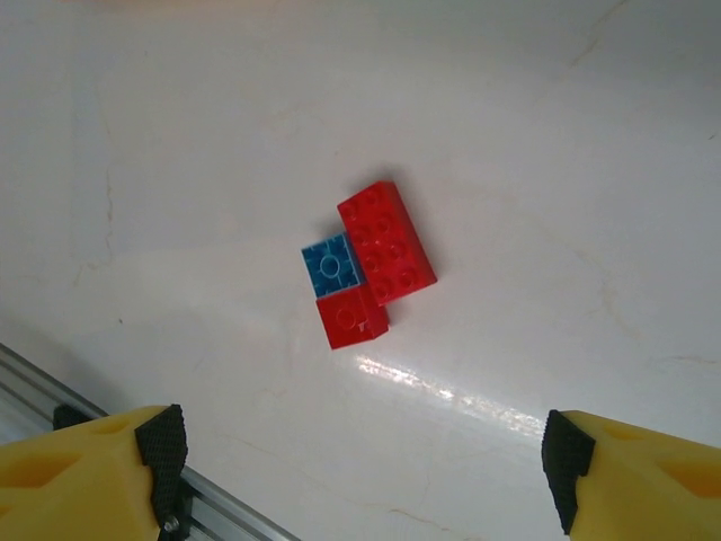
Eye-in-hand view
lateral delta fingertips to the small blue brick
[cm]
Answer:
2 left
distance gripper fingertips→the red lego at (391,256) (cm)?
Answer:
16
Along the approach direction, how far is the small blue brick past the fingertips (cm)?
Answer:
17
